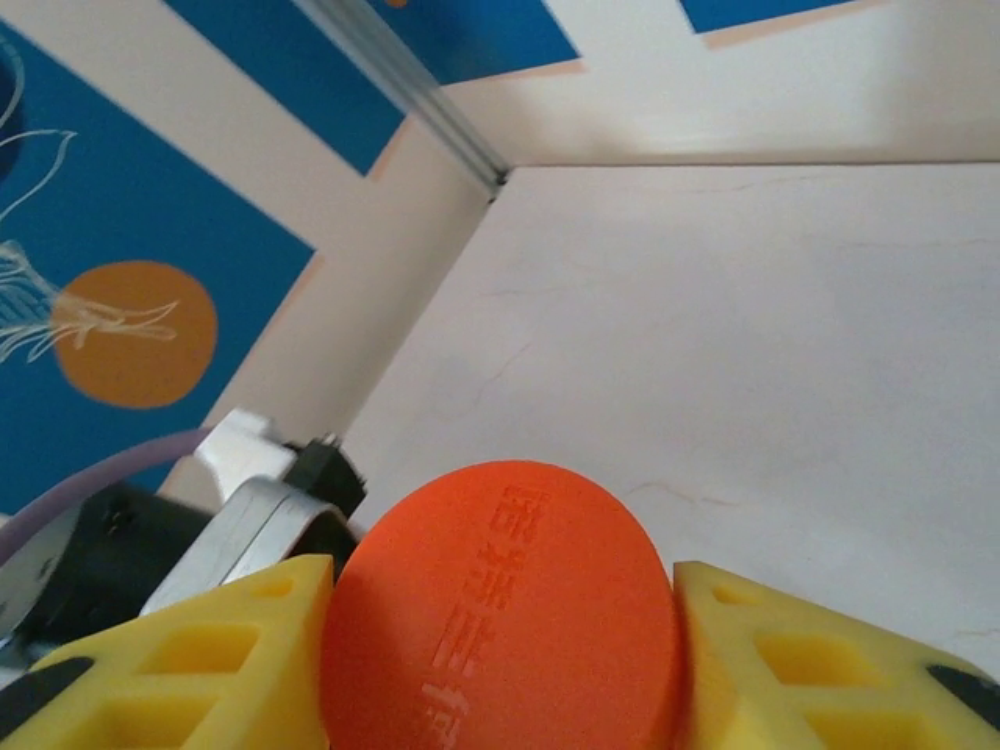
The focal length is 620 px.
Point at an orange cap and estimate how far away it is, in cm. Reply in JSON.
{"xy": [502, 617], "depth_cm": 7.8}
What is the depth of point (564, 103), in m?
0.64
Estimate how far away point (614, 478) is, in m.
0.47
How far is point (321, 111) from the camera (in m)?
0.71
